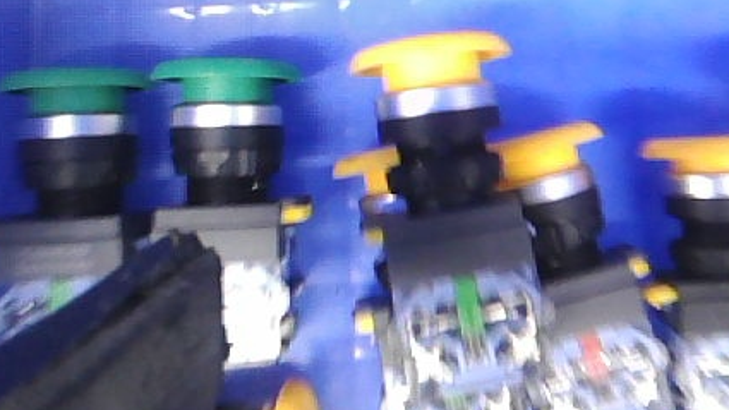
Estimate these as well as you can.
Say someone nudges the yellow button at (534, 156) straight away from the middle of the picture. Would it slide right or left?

right

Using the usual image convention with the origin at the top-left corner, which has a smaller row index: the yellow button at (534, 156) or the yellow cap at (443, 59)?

the yellow cap

